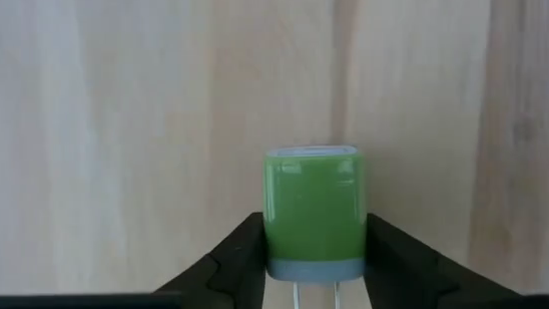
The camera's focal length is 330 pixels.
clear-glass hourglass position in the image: not in this picture
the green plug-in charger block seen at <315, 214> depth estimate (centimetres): 8.4
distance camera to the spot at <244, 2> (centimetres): 12.1
